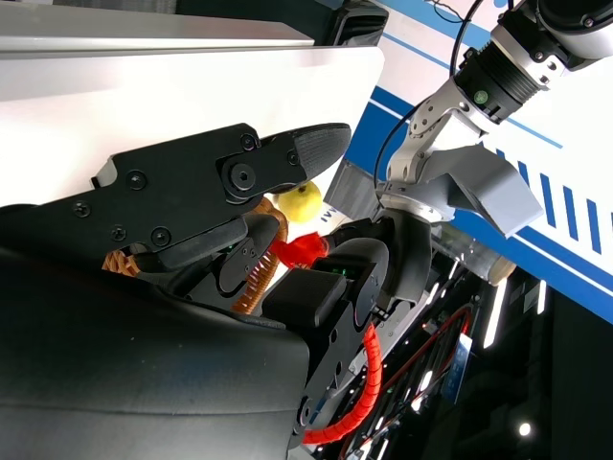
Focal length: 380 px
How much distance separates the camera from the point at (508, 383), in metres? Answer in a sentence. I'd estimate 3.59 meters.
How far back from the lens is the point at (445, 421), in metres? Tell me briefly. Close to 3.98 meters.
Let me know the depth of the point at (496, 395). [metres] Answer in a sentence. The depth is 3.60 meters.
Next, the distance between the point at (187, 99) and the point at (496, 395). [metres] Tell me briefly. Best guess: 4.17 meters.
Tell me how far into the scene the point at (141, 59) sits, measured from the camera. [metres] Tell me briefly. 0.22 meters or so.
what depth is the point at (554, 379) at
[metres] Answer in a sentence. It's 3.15 meters away.
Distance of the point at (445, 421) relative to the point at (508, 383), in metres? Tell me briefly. About 0.82 meters.
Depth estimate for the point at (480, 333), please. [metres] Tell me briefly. Approximately 4.46 meters.
